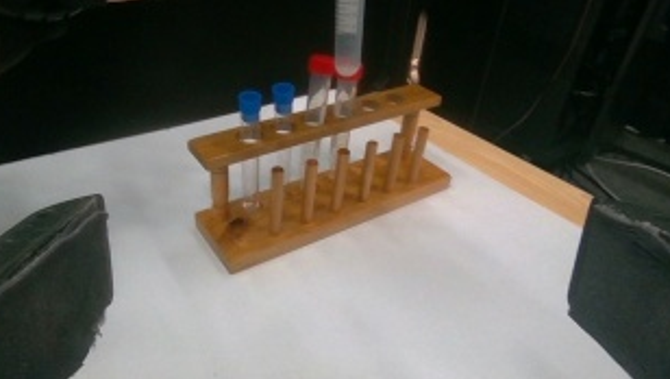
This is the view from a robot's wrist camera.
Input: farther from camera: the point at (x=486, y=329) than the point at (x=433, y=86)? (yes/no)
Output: No
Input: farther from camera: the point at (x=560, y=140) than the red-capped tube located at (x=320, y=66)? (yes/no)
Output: Yes
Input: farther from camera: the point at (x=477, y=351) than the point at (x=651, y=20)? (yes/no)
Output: No
